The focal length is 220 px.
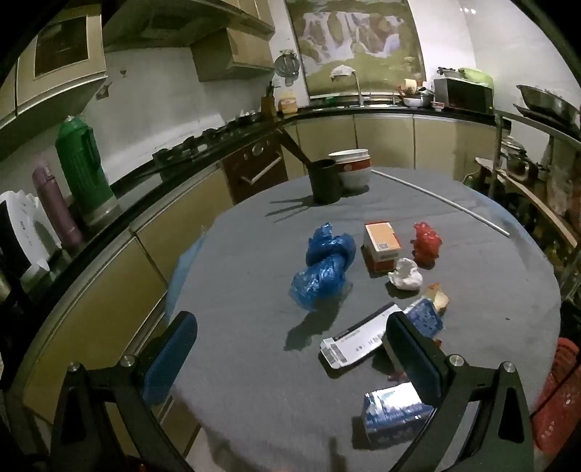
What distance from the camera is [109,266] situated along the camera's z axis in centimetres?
38.5

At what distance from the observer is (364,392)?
20.9 cm

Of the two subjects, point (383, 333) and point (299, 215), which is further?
point (299, 215)

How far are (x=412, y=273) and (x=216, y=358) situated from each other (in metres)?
0.315

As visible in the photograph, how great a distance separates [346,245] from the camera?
0.950ft

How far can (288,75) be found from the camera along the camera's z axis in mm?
1622

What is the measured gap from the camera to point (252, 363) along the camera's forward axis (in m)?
0.269

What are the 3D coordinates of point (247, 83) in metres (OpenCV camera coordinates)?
(-0.412, -1.613, 1.709)

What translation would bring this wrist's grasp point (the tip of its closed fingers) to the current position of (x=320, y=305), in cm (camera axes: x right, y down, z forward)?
(4.6, 5.0, 19.8)

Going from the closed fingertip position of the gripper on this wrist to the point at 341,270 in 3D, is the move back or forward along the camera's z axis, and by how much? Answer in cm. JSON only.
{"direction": "forward", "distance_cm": 15.0}

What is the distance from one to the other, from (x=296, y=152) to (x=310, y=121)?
1148mm

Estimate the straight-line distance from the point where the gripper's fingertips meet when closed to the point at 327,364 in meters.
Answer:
0.170

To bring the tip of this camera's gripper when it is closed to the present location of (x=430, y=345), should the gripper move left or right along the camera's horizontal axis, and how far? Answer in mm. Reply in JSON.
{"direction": "right", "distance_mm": 58}

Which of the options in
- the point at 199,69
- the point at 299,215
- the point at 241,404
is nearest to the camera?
the point at 241,404

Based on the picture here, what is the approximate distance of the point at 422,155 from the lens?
128.8 cm

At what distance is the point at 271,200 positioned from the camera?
0.662 m

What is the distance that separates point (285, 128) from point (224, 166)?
856mm

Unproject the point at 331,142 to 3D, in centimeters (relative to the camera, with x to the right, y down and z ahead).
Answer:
(30.0, -77.2, 146.2)

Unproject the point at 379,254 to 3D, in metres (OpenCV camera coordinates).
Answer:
(0.140, 0.008, 0.328)

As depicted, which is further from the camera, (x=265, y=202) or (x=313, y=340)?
(x=265, y=202)

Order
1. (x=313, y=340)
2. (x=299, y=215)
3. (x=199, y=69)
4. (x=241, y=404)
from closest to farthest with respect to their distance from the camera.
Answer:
(x=241, y=404) < (x=313, y=340) < (x=299, y=215) < (x=199, y=69)

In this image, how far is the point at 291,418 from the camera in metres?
0.201

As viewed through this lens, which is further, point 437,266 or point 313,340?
point 437,266

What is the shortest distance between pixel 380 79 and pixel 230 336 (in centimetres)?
217.0

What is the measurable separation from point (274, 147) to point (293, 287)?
1085mm

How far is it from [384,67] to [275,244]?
2010 millimetres

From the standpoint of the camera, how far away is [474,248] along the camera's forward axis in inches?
13.13
